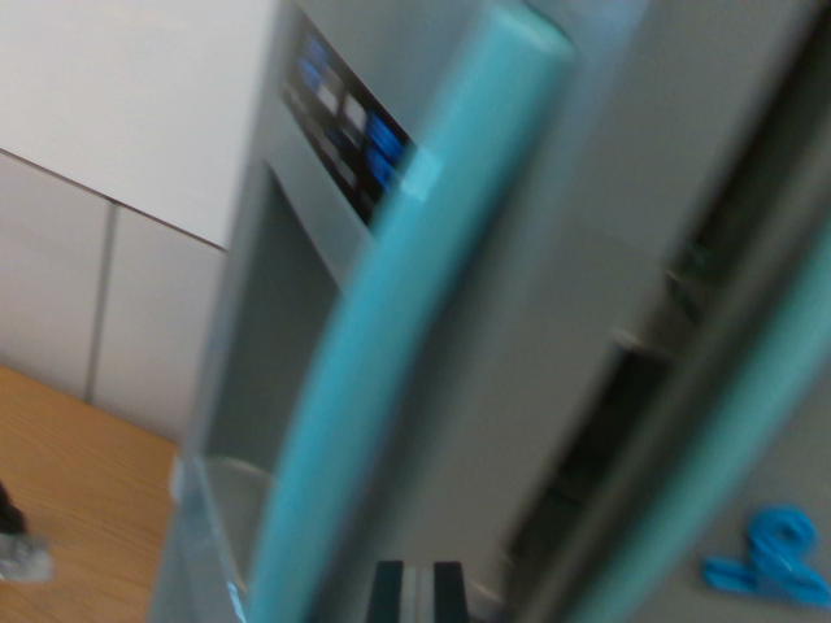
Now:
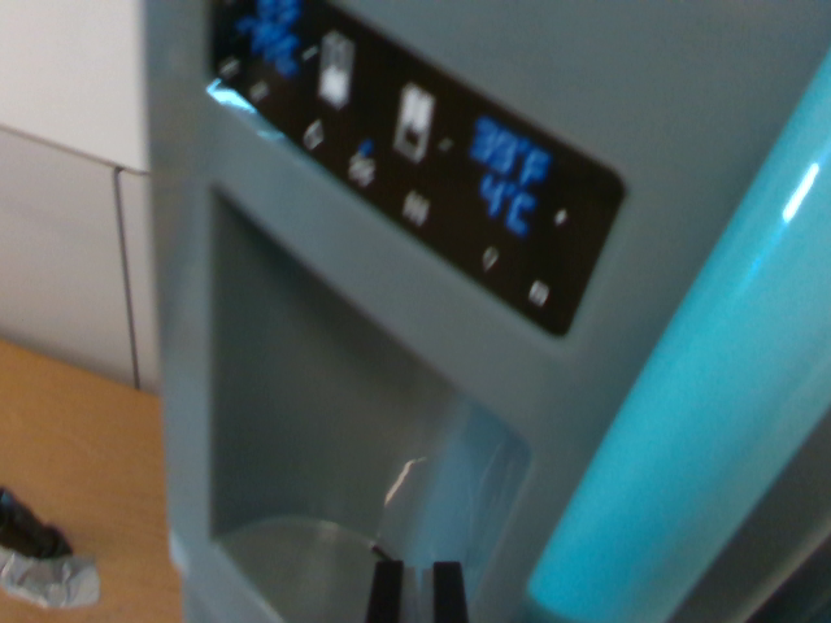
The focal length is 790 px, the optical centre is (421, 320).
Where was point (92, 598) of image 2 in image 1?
[45, 576]
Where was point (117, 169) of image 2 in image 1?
[115, 203]
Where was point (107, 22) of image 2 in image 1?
[133, 84]
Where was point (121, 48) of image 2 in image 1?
[141, 106]
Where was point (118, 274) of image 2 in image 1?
[94, 297]
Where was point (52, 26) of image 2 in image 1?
[84, 82]
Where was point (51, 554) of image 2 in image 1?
[12, 531]
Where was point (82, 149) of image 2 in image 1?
[87, 185]
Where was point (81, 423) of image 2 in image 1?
[38, 429]
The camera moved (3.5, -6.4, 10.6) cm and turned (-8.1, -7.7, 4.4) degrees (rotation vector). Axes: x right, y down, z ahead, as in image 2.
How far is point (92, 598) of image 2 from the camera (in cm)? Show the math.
In image 1: (45, 576)
Lens distortion: small
With the camera's turn undone = (45, 576) rotated by (8.1, 7.7, -4.4) degrees = (193, 469)
Shift in y = 469 − 598 = -129 px
Pixels from centre = 469 − 320 = 149 px
Depth = (focal length × move down − pixels from centre × move ahead) ÷ shift = (790 × (-6.4) − 149 × 10.6) ÷ (-129) = (-5056 − 1579.4) ÷ (-129) = -6635.4 ÷ (-129) = 51.4 cm
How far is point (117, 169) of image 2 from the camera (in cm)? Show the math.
In image 1: (115, 203)
Lens distortion: small
With the camera's turn undone = (115, 203) rotated by (8.1, 7.7, -4.4) degrees = (213, 113)
Shift in x = 213 − 117 = 96 px
Pixels from centre = 213 − 421 = -208 px
Depth = (focal length × move right − pixels from centre × move ahead) ÷ shift = (790 × 3.5 − (-208) × 10.6) ÷ 96 = (2765 − (-2204.8)) ÷ 96 = 4969.8 ÷ 96 = 51.8 cm
